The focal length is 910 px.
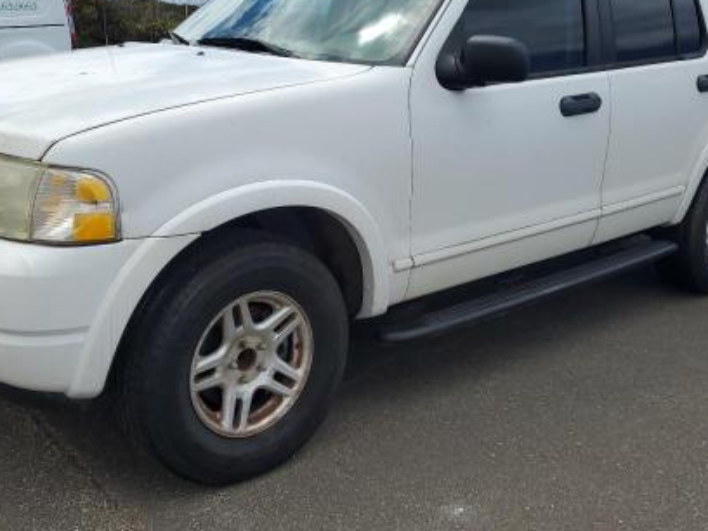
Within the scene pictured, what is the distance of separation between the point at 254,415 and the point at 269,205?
74 centimetres

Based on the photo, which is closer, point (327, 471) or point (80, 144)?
point (80, 144)

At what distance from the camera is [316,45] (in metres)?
3.51

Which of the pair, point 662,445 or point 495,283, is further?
point 495,283

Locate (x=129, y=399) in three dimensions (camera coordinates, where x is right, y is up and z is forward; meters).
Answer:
(-0.68, -0.41, 2.78)

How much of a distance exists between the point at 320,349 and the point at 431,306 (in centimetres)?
132

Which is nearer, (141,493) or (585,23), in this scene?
(141,493)

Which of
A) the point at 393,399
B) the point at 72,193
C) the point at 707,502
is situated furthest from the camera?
the point at 393,399

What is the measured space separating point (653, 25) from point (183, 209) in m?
2.73

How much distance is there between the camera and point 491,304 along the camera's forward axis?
3.73 m

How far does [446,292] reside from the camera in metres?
4.12

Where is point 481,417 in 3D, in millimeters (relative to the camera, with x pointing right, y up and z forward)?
(498, -592, 3590)

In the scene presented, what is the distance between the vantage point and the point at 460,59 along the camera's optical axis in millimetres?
3363

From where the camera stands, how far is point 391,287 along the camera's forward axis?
3.38 metres

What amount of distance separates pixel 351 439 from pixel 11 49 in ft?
34.4

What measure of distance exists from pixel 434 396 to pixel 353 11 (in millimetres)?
1595

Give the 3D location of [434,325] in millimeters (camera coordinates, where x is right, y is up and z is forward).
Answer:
(307, -227, 3482)

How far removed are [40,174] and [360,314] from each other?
133cm

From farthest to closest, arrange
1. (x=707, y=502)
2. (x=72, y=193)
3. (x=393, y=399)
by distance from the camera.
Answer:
1. (x=393, y=399)
2. (x=707, y=502)
3. (x=72, y=193)

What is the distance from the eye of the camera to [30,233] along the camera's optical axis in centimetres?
256

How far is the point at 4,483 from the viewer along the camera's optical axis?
9.96 feet

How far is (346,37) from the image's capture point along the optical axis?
3480 mm

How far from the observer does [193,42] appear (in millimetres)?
3980
